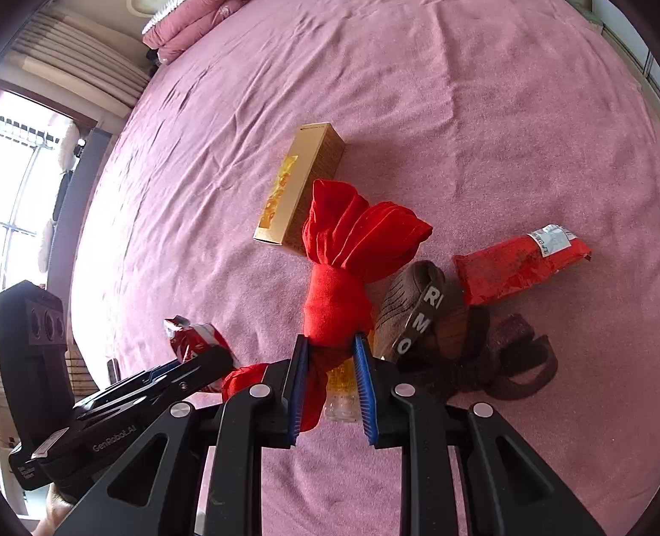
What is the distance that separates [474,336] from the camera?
0.127m

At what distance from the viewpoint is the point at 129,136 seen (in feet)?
2.678

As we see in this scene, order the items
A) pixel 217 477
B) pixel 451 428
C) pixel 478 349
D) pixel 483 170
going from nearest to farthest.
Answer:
pixel 217 477
pixel 451 428
pixel 478 349
pixel 483 170

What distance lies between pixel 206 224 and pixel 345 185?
9.62 inches

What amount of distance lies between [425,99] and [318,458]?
362mm

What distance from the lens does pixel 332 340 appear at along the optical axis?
118mm

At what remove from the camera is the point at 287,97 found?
307 mm

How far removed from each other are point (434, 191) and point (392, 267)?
0.103 metres

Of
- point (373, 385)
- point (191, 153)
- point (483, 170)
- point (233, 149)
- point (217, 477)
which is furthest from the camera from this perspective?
point (191, 153)

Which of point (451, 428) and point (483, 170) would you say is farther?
point (483, 170)

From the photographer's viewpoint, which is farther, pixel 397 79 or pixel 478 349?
pixel 397 79

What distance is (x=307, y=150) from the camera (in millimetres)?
218

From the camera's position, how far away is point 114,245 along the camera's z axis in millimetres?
517

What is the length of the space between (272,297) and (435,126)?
0.224m

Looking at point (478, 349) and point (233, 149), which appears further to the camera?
point (233, 149)

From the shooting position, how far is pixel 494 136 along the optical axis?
176 millimetres

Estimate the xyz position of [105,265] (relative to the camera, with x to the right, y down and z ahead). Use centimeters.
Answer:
(-64.1, -1.4, 54.0)

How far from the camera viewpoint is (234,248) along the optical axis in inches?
10.96

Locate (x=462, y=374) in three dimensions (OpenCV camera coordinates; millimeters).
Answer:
(74, 59, 123)

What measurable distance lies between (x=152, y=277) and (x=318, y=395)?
390 mm

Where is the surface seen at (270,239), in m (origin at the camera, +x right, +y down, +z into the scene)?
(-0.049, -0.024, 0.211)

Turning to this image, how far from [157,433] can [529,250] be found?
0.658ft

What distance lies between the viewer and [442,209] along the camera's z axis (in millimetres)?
189
